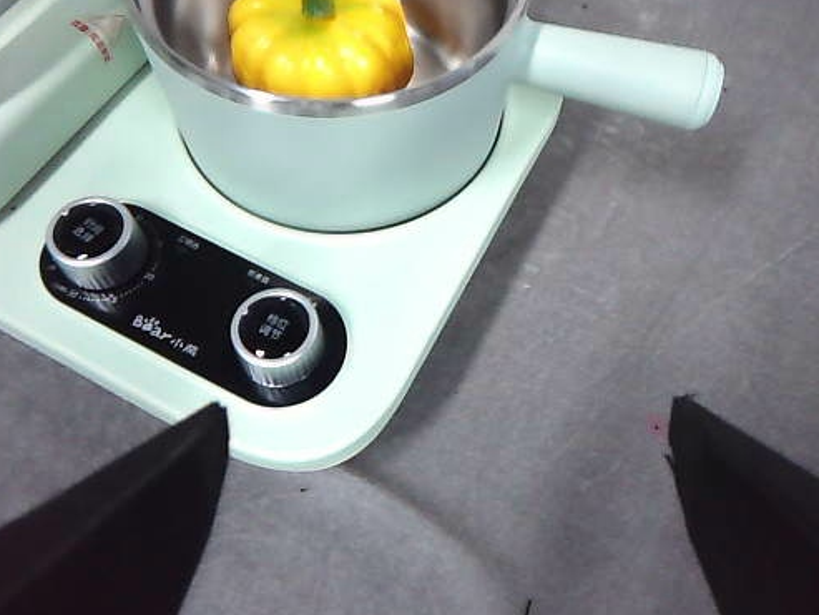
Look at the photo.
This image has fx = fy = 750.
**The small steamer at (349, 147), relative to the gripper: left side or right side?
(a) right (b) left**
(b)

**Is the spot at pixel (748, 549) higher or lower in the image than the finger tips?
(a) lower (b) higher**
(a)

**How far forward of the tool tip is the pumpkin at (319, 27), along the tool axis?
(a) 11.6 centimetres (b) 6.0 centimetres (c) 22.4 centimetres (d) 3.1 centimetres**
(c)

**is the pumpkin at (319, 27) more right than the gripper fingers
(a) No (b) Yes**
(a)

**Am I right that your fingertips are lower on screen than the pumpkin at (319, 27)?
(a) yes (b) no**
(a)

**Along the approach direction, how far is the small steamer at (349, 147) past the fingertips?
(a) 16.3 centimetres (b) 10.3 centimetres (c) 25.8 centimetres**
(a)

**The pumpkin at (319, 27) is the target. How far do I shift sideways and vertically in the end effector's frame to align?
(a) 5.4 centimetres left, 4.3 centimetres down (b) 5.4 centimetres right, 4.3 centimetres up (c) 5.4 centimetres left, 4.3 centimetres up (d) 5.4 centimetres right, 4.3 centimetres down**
(c)

